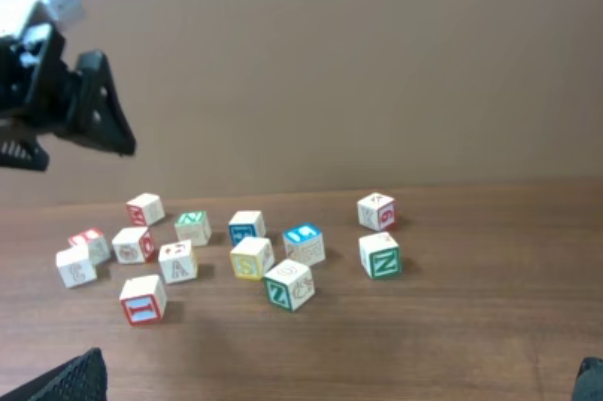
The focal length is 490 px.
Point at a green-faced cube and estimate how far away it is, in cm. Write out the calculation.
Position in the image: (379, 249)
Opposite edges: (376, 235), (384, 276)
Span in the image = √((384 - 376)² + (276 - 235)²) = 42 px
Physical span ≈ 3.9 cm
Distance = focal length · physical span / span in the image = 490 · 3.9 / 42 = 45.5 cm
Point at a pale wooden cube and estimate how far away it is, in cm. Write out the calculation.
Position in the image: (252, 257)
Opposite edges: (230, 258), (273, 258)
Span in the image = 273 - 230 = 43 px
Physical span ≈ 4.3 cm
Distance = focal length · physical span / span in the image = 490 · 4.3 / 43 = 49.0 cm
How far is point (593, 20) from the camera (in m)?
0.526
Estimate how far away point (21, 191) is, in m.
0.721
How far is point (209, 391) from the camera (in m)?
0.346
